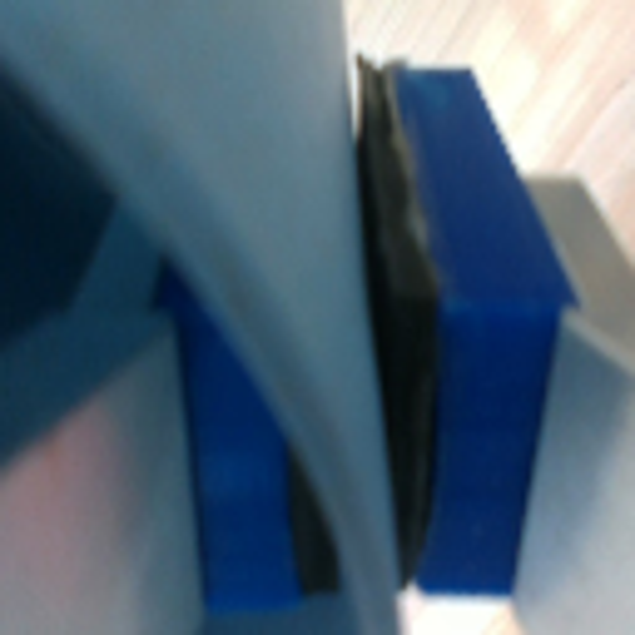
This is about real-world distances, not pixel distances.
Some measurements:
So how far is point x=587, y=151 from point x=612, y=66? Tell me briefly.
About 3.2 cm apart.
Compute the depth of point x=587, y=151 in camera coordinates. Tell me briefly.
Roughly 31.4 cm.
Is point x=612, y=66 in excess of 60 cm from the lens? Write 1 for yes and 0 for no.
0
